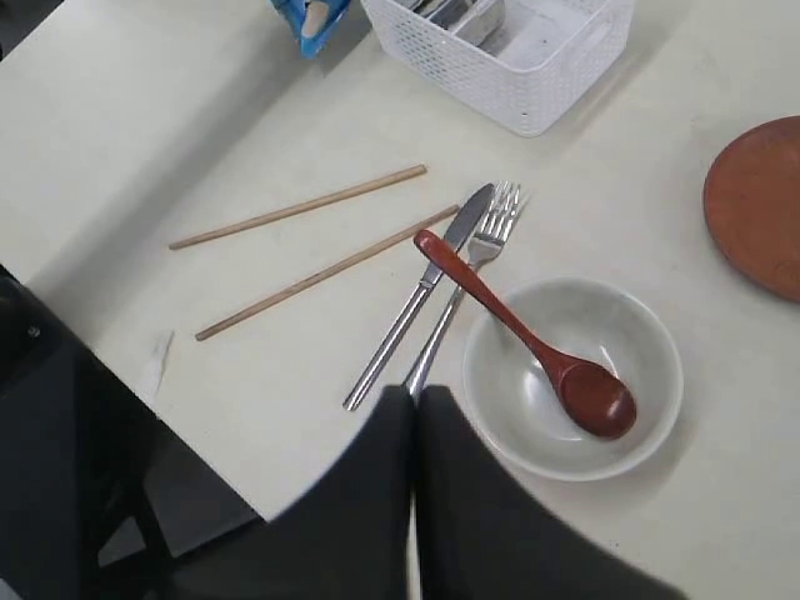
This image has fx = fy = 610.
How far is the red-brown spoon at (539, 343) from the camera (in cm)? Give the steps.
Actual span: about 17.7 cm
Edge pixels: (426, 230), (627, 430)
Span in the image = sqrt((627 - 426)^2 + (430 - 230)^2) = 284 px
Depth = focal length * actual span / span in the image = 610 * 17.7 / 284 = 38.0 cm
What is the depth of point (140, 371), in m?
0.511
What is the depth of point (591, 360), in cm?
42.4
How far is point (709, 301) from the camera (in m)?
0.422
